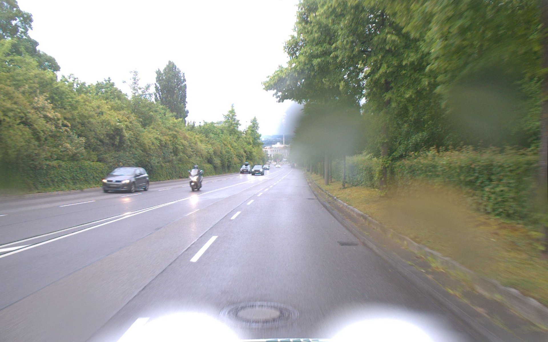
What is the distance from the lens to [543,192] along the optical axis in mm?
6929

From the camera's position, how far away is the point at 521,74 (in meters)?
6.21

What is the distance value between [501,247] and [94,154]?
28.0 meters

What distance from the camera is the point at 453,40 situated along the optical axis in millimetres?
5729

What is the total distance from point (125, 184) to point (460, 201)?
65.9 feet

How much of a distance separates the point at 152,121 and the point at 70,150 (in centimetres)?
1858

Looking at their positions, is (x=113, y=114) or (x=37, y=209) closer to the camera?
(x=37, y=209)

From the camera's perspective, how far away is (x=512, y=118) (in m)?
13.0

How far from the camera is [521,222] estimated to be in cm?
751

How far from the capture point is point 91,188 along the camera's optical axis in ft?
89.0

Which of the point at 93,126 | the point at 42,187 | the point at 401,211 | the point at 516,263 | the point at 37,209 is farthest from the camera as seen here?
the point at 93,126

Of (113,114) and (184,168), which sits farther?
(184,168)

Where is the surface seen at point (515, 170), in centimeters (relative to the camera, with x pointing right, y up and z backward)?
(399, -3, -775)

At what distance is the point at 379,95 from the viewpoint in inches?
656

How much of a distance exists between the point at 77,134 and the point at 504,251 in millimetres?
28646

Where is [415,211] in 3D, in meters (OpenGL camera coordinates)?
(3.35, -1.01, -11.26)

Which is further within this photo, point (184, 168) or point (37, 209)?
point (184, 168)

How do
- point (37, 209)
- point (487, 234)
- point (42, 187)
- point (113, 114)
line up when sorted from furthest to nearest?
1. point (113, 114)
2. point (42, 187)
3. point (37, 209)
4. point (487, 234)

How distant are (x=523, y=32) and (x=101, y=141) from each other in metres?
30.2

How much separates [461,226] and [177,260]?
194 inches

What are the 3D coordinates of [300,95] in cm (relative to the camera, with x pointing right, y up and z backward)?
(79, 244, -1626)

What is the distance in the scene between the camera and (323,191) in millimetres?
27302

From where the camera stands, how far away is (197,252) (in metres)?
8.51
